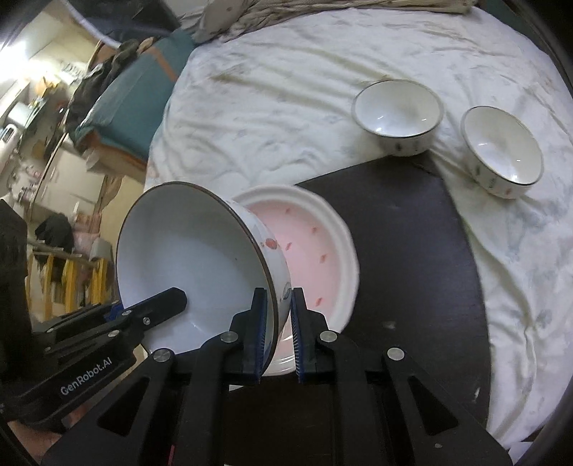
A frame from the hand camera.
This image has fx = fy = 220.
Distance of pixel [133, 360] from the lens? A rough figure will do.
About 3 inches
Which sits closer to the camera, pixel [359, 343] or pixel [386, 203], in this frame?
Pixel [359, 343]
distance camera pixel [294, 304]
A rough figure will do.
About 4 inches
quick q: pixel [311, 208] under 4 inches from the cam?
No
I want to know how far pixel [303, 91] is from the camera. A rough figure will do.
About 13 inches
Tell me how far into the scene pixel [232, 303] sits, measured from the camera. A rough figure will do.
About 6 inches
